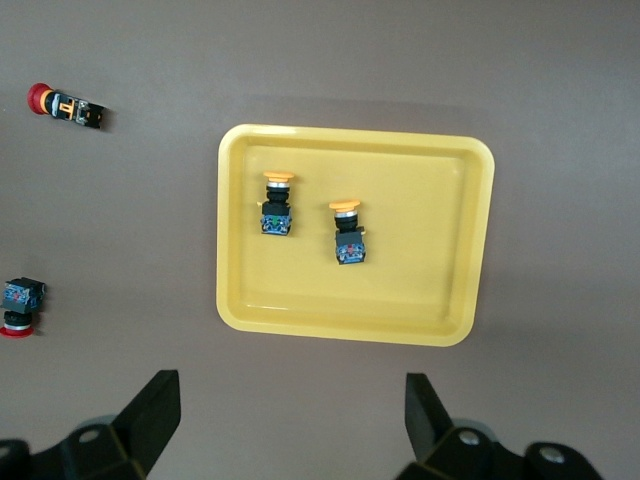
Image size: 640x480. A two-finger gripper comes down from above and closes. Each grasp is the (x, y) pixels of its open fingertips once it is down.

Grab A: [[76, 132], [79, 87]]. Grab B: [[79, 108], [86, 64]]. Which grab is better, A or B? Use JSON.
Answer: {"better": "A", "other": "finger_hits_object"}

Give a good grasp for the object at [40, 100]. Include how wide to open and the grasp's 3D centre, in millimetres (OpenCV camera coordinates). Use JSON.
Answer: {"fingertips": [[68, 128], [76, 89]], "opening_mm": 51, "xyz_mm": [-321, -170, 492]}

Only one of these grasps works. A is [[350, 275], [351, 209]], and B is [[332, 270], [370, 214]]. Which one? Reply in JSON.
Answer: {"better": "B", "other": "finger_hits_object"}

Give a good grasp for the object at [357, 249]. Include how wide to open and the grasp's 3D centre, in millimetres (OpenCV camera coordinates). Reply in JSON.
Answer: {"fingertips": [[327, 233], [372, 227]], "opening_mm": 58, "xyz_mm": [35, -14, 499]}

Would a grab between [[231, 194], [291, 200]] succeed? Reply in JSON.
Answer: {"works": false, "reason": "blocked"}

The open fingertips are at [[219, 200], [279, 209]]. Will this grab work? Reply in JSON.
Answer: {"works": false, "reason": "finger_hits_object"}

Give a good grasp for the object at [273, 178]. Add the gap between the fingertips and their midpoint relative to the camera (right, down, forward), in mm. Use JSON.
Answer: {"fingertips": [[258, 201], [300, 204]], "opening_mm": 54, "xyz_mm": [-55, -50, 499]}

